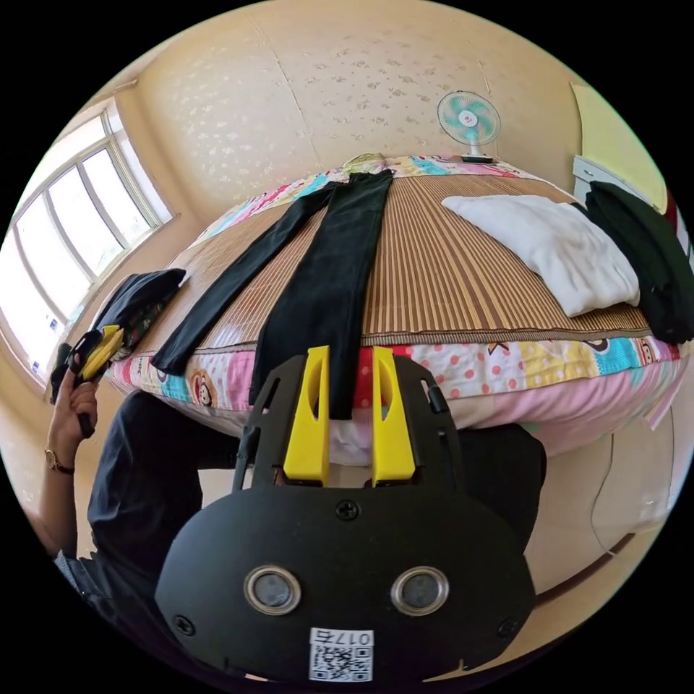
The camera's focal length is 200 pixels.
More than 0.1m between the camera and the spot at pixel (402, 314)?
yes
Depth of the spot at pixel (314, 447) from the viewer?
The depth is 6.6cm.
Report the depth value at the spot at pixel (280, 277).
Depth: 34.4cm.
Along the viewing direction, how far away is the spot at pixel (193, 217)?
It's 141.4cm away.
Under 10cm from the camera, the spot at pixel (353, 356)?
no
